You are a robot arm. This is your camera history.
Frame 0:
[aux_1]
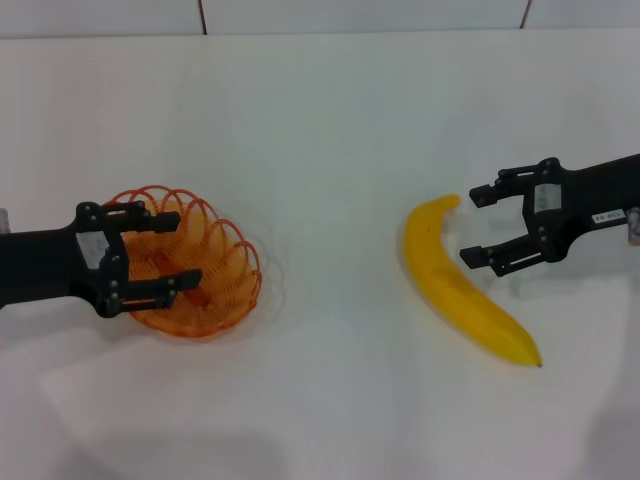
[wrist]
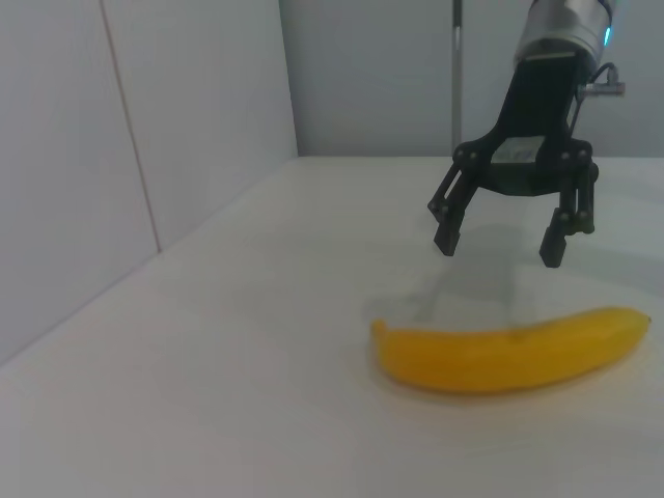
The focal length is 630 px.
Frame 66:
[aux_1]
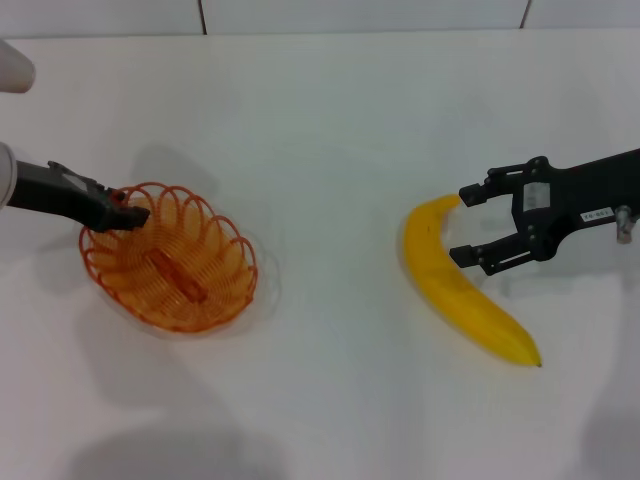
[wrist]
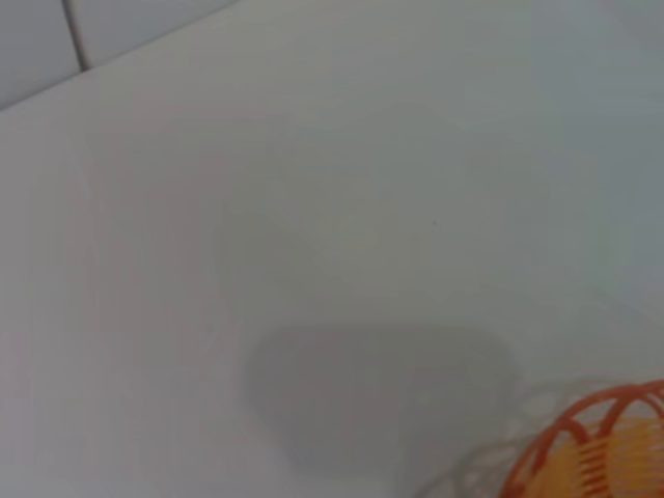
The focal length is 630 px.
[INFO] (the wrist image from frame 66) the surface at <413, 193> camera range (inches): 12.2
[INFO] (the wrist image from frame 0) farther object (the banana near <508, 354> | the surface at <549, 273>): surface at <549, 273>
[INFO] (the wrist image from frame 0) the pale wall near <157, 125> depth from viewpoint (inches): 24.9
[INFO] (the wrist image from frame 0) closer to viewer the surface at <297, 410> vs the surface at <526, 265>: surface at <297, 410>
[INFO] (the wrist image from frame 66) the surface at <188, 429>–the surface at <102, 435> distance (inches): 1.2
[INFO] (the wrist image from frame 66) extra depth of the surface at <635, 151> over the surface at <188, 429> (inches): 3.7
